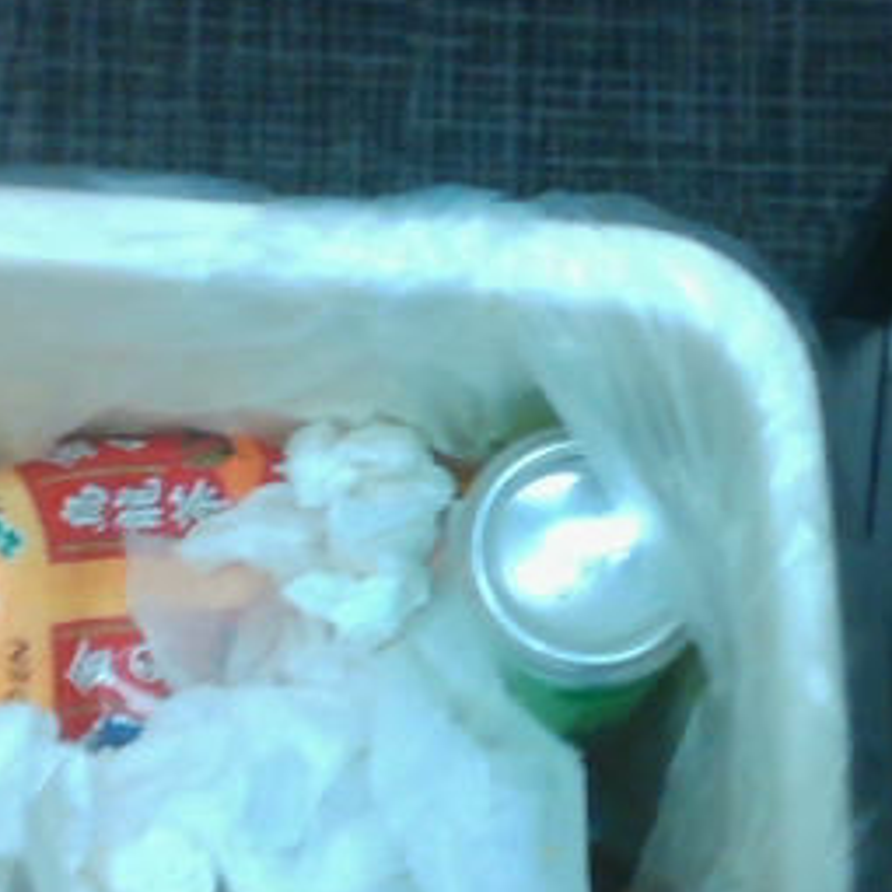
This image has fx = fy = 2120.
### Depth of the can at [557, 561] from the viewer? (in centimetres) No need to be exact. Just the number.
44

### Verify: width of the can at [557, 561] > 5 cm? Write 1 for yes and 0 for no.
0

